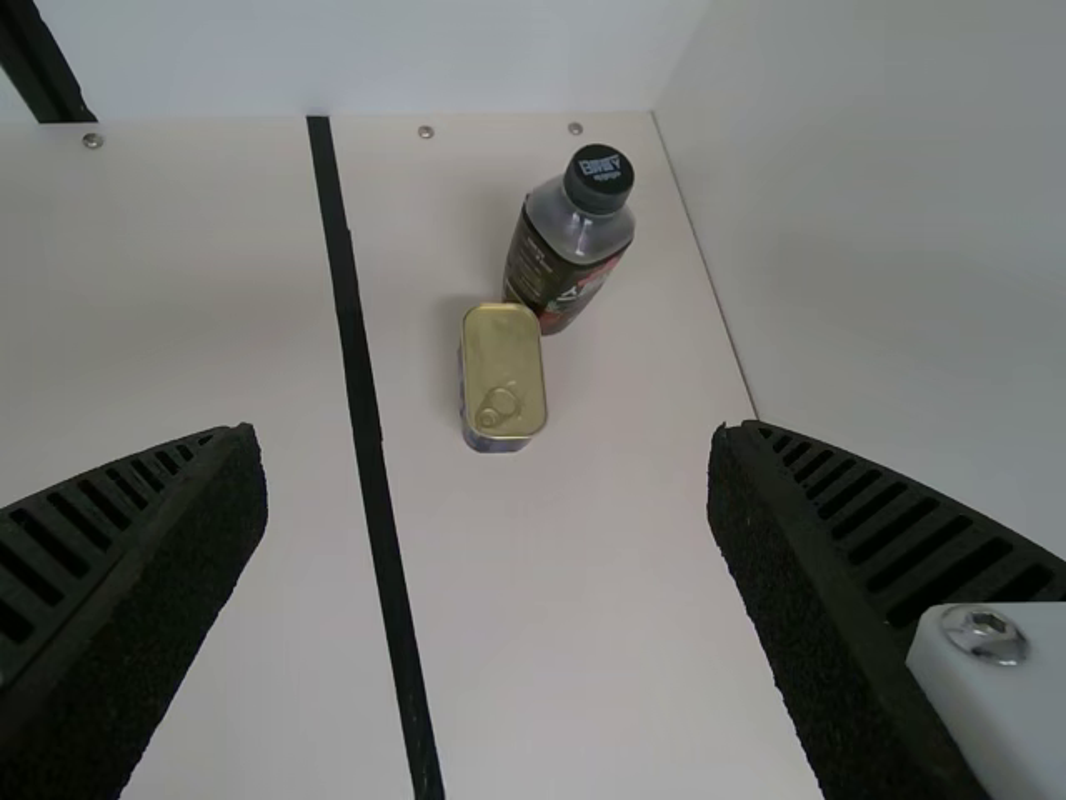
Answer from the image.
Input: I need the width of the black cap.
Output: 3.7 cm
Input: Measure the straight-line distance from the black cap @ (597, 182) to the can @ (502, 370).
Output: 14.2 cm
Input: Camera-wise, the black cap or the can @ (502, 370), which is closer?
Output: the black cap
